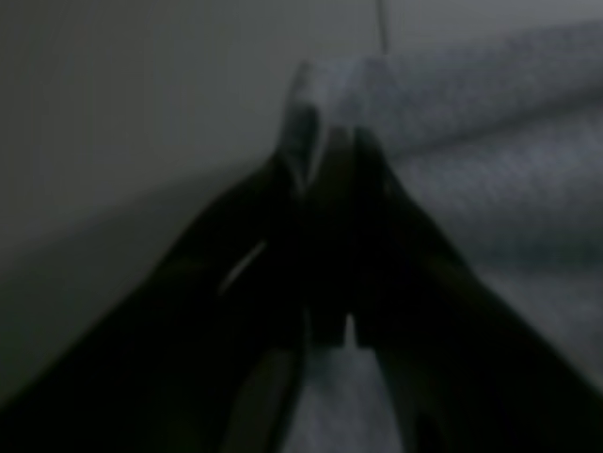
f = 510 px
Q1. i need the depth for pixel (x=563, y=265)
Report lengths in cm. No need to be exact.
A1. 16cm

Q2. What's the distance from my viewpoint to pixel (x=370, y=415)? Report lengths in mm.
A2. 147mm

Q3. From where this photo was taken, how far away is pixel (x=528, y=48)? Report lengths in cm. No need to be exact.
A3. 15cm

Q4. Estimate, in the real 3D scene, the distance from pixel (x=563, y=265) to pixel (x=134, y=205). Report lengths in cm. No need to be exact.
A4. 13cm

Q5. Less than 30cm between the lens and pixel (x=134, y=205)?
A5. yes

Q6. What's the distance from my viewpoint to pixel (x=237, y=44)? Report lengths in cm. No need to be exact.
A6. 15cm

